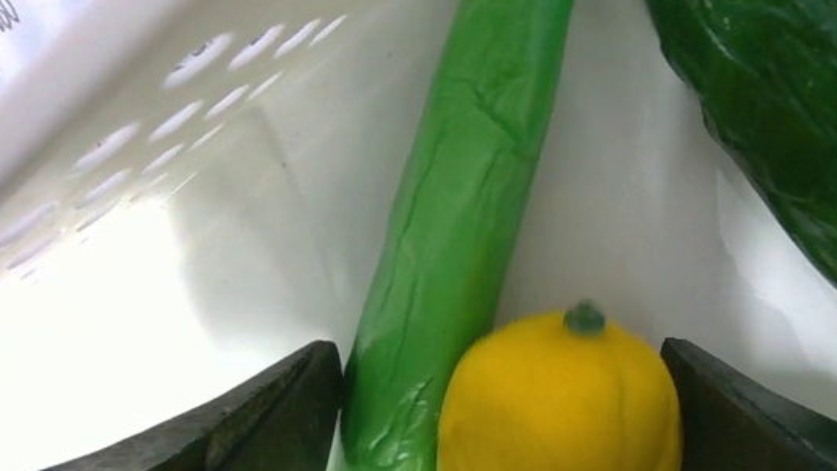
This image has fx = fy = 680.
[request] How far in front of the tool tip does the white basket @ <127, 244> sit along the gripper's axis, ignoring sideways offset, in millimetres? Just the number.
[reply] 19
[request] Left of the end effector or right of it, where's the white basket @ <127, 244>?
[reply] left
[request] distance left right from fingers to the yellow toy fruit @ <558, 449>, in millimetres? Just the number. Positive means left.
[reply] -10
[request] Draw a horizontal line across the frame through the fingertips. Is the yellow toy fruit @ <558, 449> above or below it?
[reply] Below
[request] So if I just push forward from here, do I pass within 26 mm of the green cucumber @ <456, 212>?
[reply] No
